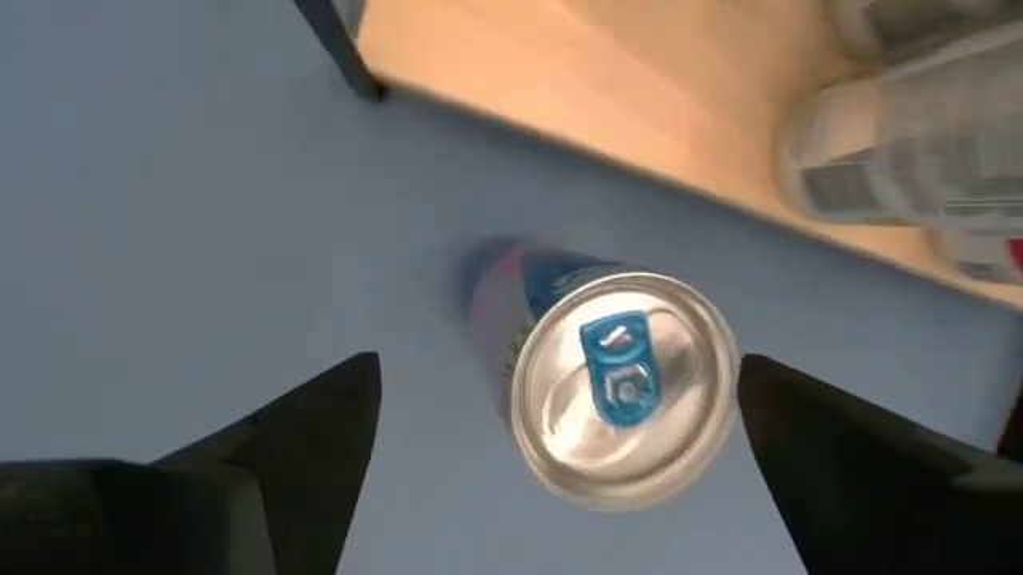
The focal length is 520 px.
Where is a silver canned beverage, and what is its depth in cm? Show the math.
Location: (609, 344)
Opposite edges: (570, 499), (623, 264)
Apparent span = √((623 − 570)² + (499 − 264)²) = 241 px
True span ≈ 5.9 cm
Distance = focal length × true span / apparent span = 520 × 5.9 / 241 = 12.7 cm
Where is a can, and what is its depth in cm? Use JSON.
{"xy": [985, 256], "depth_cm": 20.0}
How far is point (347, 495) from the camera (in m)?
0.087
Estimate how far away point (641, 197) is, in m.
0.246
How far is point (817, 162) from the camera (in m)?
0.183
